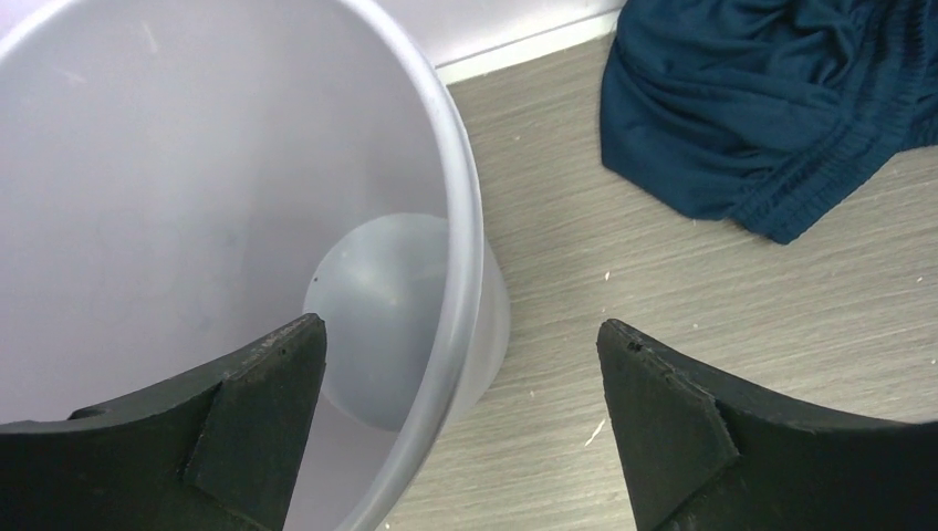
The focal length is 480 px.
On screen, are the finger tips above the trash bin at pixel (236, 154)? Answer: no
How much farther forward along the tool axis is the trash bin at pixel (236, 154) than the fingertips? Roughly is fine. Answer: 15 cm
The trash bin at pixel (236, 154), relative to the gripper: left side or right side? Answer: left
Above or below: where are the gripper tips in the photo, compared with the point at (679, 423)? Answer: above
